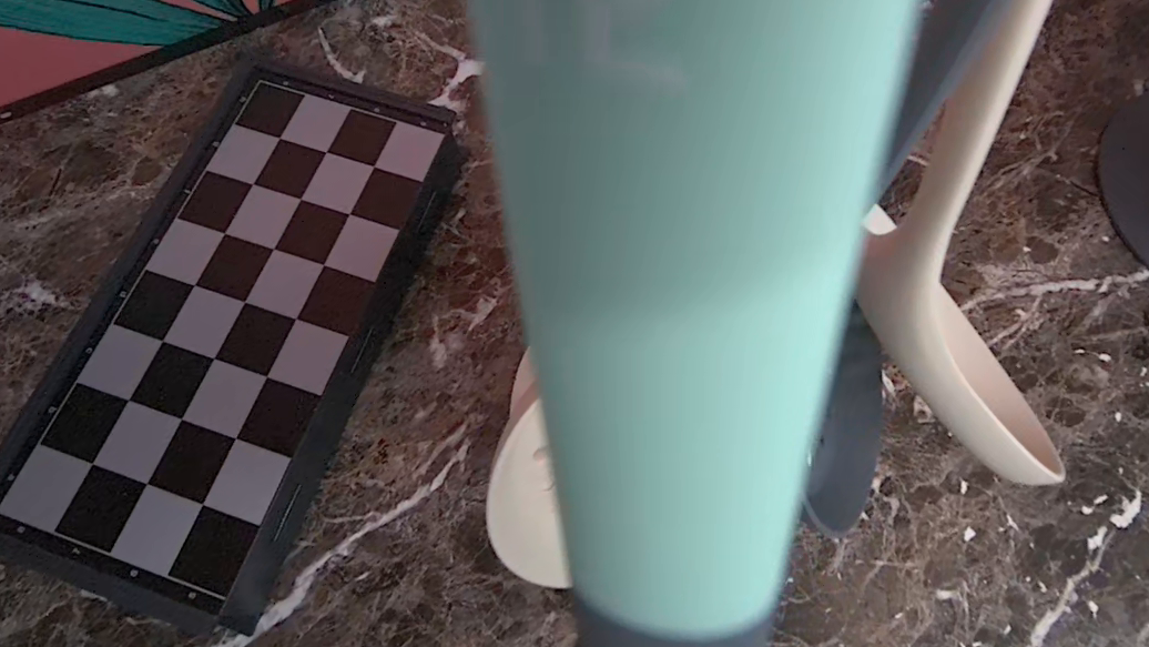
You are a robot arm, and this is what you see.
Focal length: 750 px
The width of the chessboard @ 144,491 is 13.2 cm.
